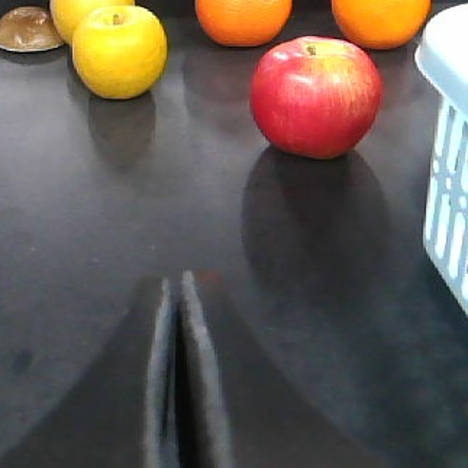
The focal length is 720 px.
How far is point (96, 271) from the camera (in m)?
0.447
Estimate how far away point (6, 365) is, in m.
0.386
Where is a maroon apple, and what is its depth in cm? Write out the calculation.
Location: (315, 89)
Edge pixels: (251, 91), (380, 104)
Apparent size = sqrt((380 - 251)^2 + (104 - 91)^2) = 130 px
Physical size ≈ 8.9 cm
Distance from the camera = focal length * physical size / apparent size = 720 * 8.9 / 130 = 49.3 cm
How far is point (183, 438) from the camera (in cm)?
9.3
